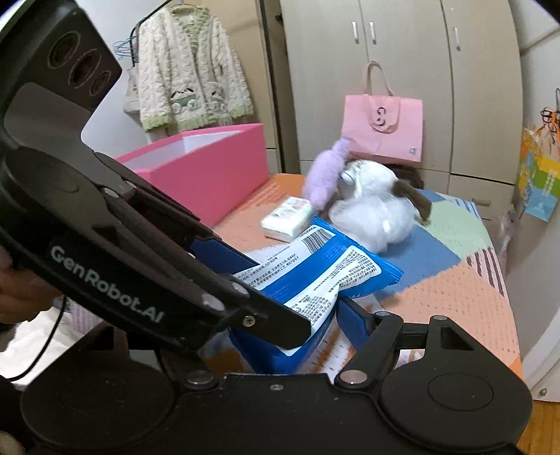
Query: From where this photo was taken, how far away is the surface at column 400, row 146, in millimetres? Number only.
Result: 818
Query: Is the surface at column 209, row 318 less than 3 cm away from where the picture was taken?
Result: no
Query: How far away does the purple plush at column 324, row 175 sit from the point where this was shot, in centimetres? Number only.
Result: 30.7
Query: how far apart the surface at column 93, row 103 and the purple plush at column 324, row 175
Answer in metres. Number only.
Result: 0.258
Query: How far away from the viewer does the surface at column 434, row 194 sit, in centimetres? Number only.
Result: 37.8
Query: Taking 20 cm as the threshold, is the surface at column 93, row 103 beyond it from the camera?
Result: no
